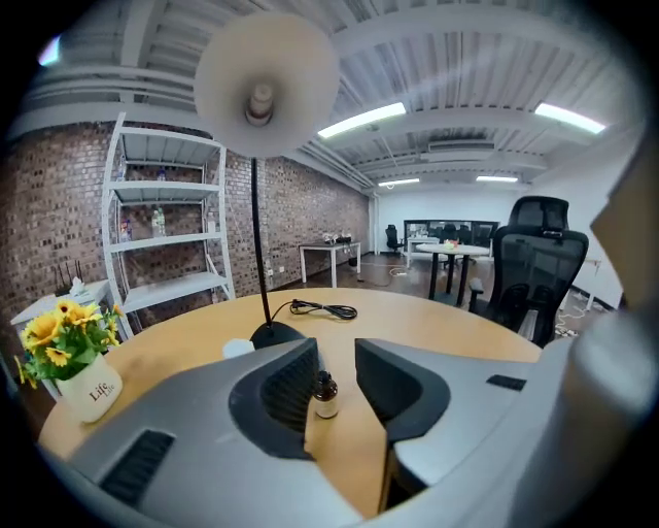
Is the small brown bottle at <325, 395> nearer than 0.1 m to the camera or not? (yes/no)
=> no
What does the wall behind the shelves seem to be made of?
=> It seems to be made of brick.
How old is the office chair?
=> Can't tell from the photo.
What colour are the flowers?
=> The flowers are yellow.
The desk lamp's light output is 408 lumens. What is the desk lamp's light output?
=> 408 lumens.
